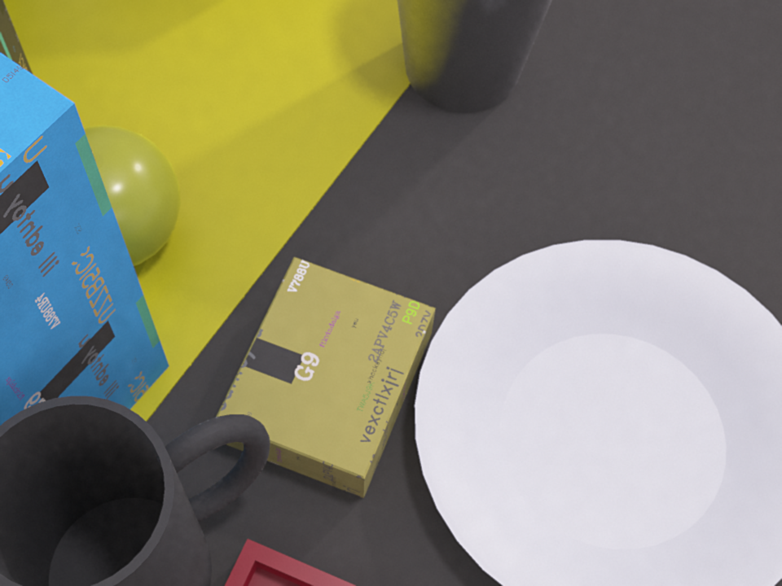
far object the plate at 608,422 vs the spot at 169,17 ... spot at 169,17
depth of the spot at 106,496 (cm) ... 47.1
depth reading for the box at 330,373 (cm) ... 48.0
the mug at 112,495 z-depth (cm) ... 47.1
